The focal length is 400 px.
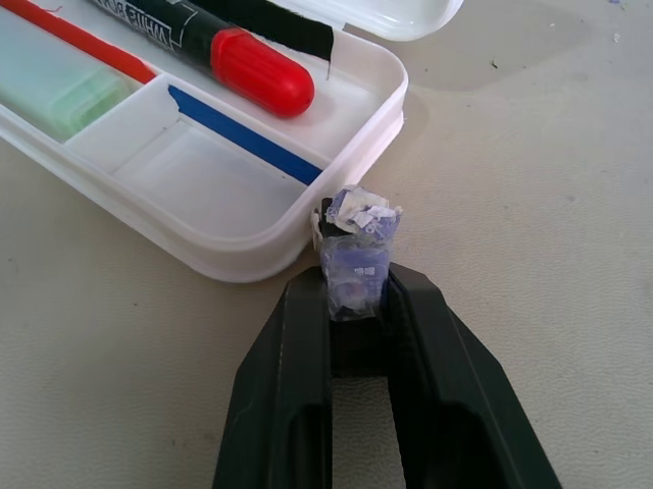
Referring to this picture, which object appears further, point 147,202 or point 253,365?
point 147,202

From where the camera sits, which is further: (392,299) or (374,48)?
(374,48)

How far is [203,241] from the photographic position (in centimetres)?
8.7

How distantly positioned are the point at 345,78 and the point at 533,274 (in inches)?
3.30

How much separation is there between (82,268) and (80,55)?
0.070 meters

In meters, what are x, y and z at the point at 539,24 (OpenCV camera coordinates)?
(0.087, -0.087, 0.158)

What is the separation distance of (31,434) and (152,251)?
1.83 inches

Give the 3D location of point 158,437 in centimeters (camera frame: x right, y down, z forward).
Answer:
(-3.4, 4.0, 8.3)

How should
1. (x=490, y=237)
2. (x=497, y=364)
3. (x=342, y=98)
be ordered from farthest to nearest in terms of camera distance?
(x=342, y=98) → (x=490, y=237) → (x=497, y=364)

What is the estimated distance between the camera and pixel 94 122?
0.345 feet

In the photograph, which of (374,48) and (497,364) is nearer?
(497,364)

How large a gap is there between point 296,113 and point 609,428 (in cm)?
11.2

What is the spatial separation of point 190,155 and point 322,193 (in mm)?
47

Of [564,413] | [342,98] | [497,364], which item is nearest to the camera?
[497,364]

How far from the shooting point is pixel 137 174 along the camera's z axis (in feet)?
0.380

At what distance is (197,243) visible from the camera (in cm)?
8.8

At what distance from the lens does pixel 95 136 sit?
0.105 meters

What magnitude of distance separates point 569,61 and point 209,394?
0.540ft

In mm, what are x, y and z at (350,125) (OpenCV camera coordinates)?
(10, -37, 126)

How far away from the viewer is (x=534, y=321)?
0.316ft

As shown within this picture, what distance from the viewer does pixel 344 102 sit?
0.131m

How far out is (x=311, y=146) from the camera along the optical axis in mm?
122

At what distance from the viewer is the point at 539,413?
0.086 meters
